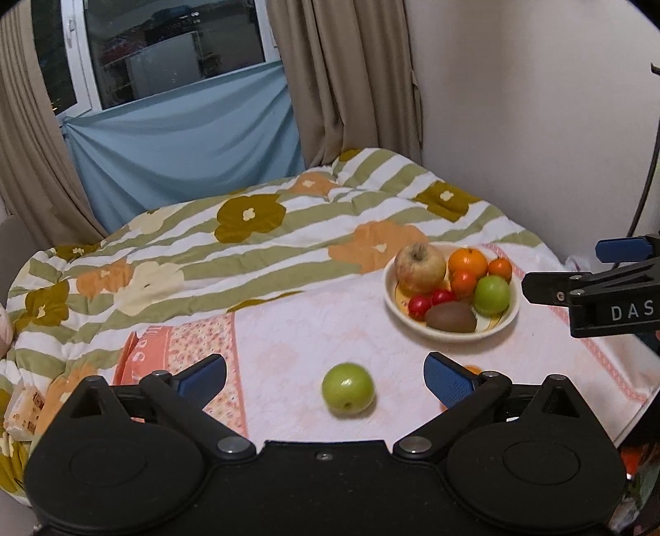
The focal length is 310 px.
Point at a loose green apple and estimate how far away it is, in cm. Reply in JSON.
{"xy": [347, 389], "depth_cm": 28.8}
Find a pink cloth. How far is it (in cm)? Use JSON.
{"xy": [288, 342], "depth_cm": 39.9}
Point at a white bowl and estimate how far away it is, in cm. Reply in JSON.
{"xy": [503, 321], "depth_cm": 33.4}
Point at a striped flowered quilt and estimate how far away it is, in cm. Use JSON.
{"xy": [247, 230], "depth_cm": 97.5}
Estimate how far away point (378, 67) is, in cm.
116.7
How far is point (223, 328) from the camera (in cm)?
43.3
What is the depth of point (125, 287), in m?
0.844
